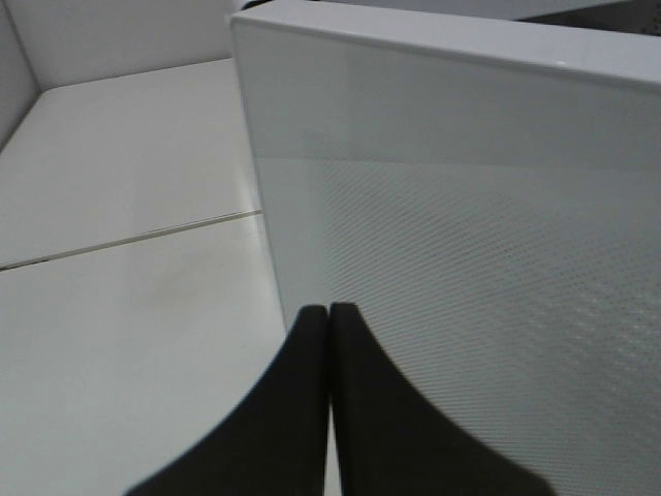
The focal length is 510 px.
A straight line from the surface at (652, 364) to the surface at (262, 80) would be 7.5 inches long.
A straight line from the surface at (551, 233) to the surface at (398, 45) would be 3.2 inches long.
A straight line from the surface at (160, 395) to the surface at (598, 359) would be 12.1 inches long.
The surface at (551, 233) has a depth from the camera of 6.6 inches.
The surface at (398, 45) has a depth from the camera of 6.8 inches.
